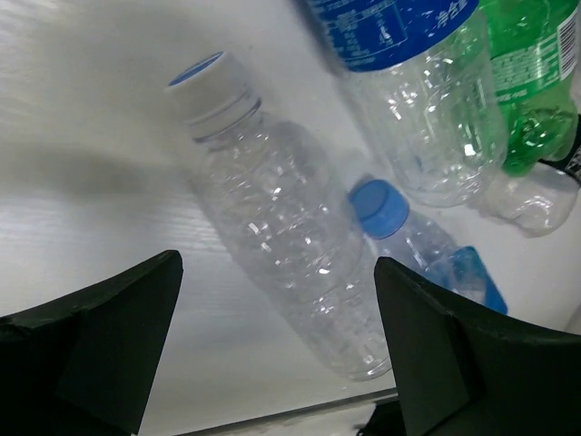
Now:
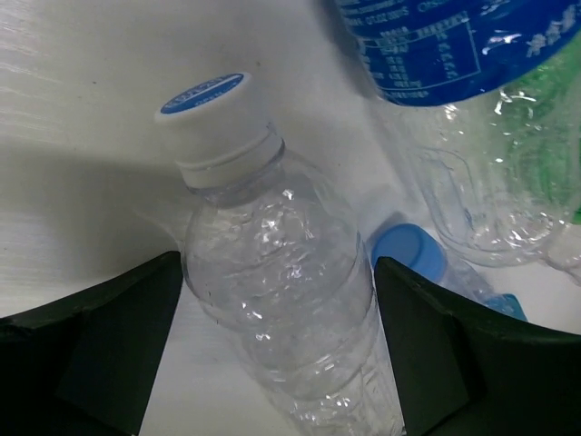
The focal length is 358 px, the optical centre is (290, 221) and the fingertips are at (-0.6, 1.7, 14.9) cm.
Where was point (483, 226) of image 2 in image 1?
[431, 169]
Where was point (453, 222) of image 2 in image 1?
[409, 168]
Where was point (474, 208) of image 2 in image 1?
[422, 153]
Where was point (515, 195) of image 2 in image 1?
[451, 140]
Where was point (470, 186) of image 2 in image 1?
[416, 134]
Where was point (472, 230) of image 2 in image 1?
[424, 173]
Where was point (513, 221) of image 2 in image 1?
[453, 162]
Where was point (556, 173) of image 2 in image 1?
[478, 120]
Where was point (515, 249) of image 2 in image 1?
[458, 187]
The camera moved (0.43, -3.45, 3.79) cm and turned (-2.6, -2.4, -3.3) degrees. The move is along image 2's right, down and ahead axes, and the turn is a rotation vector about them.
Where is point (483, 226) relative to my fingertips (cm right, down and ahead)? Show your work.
In image 1: (431, 169)
Lens distortion: small
Without the rotation = (431, 169) rotated by (2.6, 2.4, 3.3) degrees = (453, 160)
Parallax in y = 160 - 226 = -66 px
Pixels from centre = 160 - 221 = -61 px
Depth = (focal length * move down - pixels from centre * move ahead) / parallax = (358 * (-3.45) - (-61) * 3.79) / (-66) = (-1235.1 - (-231.19)) / (-66) = -1003.91 / (-66) = 15.2 cm
Right of the camera = (x - centre x) * depth / focal length = (483 - 290) * 15.2 / 358 = 8.2 cm
Down from the camera = (y - centre y) * depth / focal length = (226 - 221) * 15.2 / 358 = 0.2 cm
Offset = (right, down, depth) - fingertips = (8.2, 0.2, 15.2) - (-0.6, 1.7, 14.9) = (8.8, -1.5, 0.3) cm
Would the fingertips close on that exact spot? no
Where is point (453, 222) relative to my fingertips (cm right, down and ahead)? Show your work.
In image 1: (409, 168)
Lens distortion: small
Without the rotation = (409, 168) rotated by (2.6, 2.4, 3.3) degrees = (430, 158)
Parallax in y = 158 - 222 = -64 px
Pixels from centre = 158 - 221 = -63 px
Depth = (focal length * move down - pixels from centre * move ahead) / parallax = (358 * (-3.45) - (-63) * 3.79) / (-64) = (-1235.1 - (-238.77)) / (-64) = -996.33 / (-64) = 15.6 cm
Right of the camera = (x - centre x) * depth / focal length = (453 - 290) * 15.6 / 358 = 7.1 cm
Down from the camera = (y - centre y) * depth / focal length = (222 - 221) * 15.6 / 358 = 0.0 cm
Offset = (right, down, depth) - fingertips = (7.1, 0.0, 15.6) - (-0.6, 1.7, 14.9) = (7.7, -1.7, 0.7) cm
Would the fingertips close on that exact spot? no
